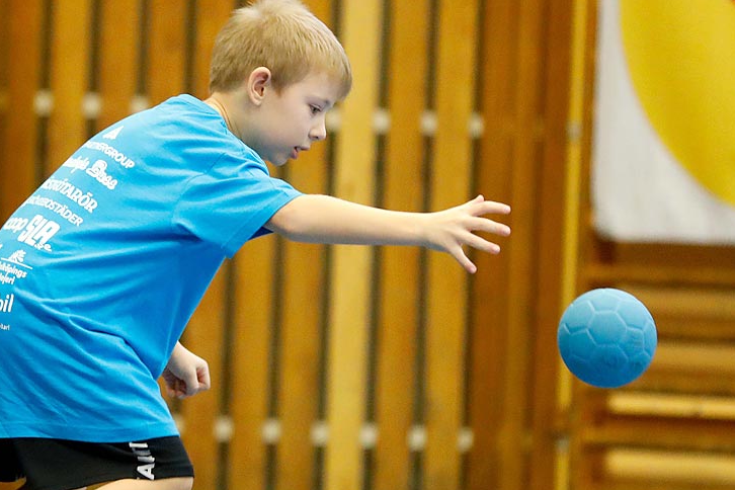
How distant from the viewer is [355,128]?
57.8 ft

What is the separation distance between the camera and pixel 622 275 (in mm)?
18268

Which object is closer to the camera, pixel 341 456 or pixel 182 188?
pixel 182 188

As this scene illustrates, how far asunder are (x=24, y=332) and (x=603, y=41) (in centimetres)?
971

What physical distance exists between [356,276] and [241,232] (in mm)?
9288

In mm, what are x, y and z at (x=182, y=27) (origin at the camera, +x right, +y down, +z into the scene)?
(-717, -844, 17494)

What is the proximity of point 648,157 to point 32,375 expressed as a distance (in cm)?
956

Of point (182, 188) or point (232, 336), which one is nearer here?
point (182, 188)

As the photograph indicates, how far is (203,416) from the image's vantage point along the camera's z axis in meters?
17.5

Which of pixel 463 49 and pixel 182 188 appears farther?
pixel 463 49

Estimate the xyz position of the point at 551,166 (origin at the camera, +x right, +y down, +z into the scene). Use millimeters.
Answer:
(742, -317, 18267)

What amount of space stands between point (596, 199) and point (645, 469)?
1135 mm

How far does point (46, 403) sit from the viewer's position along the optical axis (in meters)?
8.68

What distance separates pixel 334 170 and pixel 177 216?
897cm

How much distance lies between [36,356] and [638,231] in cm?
954

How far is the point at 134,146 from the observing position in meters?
8.86

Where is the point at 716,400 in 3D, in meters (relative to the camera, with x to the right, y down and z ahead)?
(1.40, 0.62, 18.20)

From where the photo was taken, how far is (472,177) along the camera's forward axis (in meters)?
18.0

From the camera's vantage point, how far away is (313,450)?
1767cm

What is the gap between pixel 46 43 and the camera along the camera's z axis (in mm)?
17689

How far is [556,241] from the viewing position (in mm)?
18318
